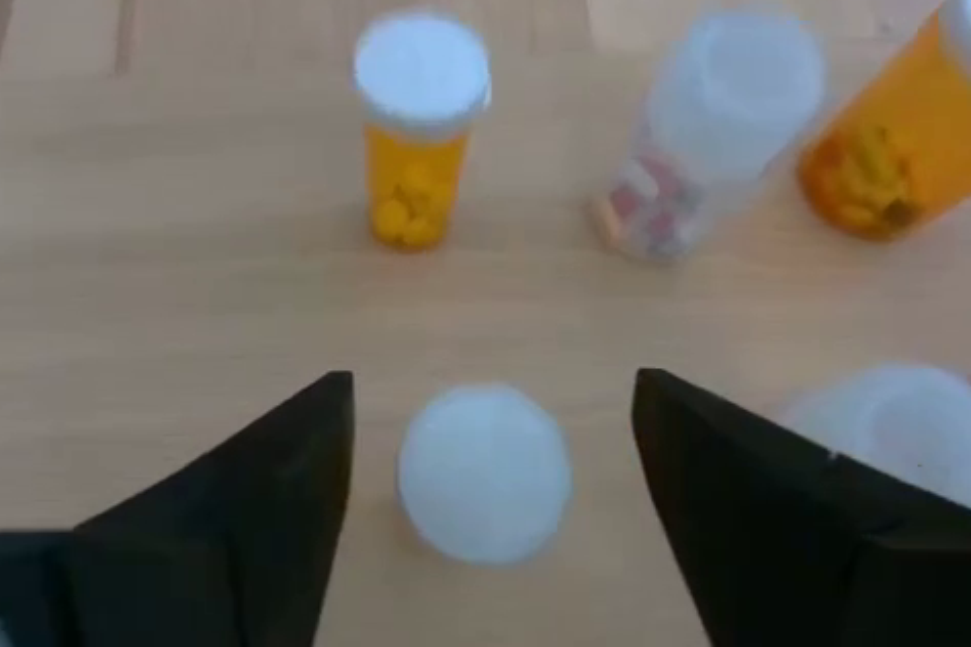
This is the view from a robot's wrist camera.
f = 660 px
### What distance is the white cap at (x=418, y=60) from the camera at?
5.0 in

### lateral offset of the orange bottle at (x=969, y=105) from the gripper fingers?
right: 4.3 in

### Approach-axis distance from fingertips to the orange bottle at (x=969, y=105), please.
2.2 in

### how much distance between gripper fingers and the translucent cap at (x=906, y=418)
2.7 in

### what in-plane offset gets the end effector aligned with the white cap at (x=418, y=60) in the wrist cam view
left: 0.5 in / up: 2.0 in

### To point directly at the orange bottle at (x=969, y=105), which way does the arm need to shift in the wrist camera view, upward or downward?
up

